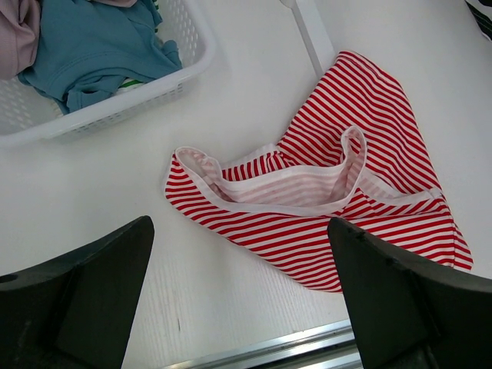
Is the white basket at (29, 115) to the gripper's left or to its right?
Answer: It's left for the white basket at (29, 115).
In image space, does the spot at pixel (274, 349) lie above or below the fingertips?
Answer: In the picture, the spot at pixel (274, 349) is below the fingertips.
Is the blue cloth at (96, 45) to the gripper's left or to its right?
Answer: It's left for the blue cloth at (96, 45).
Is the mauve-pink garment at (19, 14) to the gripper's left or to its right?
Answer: It's left for the mauve-pink garment at (19, 14).
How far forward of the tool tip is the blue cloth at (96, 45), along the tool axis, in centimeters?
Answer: Roughly 25.4 centimeters ahead of the tips.
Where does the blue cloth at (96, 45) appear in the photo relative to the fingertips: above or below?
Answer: In the photo, the blue cloth at (96, 45) is above the fingertips.
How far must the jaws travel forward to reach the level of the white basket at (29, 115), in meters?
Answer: That'd be 0.218 meters.
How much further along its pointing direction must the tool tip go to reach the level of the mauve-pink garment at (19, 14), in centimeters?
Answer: Around 25.6 centimeters to go.
